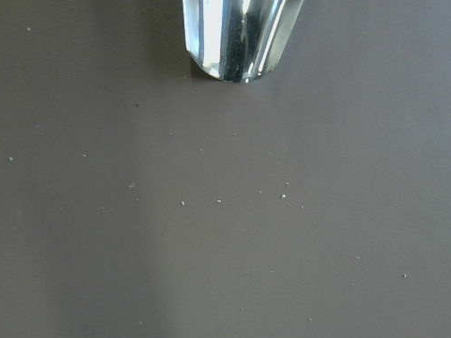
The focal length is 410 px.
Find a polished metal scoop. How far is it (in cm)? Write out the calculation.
Location: (235, 38)
Opposite edges: (186, 41), (286, 41)
Apparent size = 286 − 186 = 100 px
True size ≈ 7.2 cm
Distance from the camera = focal length × true size ÷ apparent size = 410 × 7.2 ÷ 100 = 29.5 cm
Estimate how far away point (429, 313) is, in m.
0.351
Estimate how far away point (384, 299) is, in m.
0.349
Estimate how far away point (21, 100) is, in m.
0.319
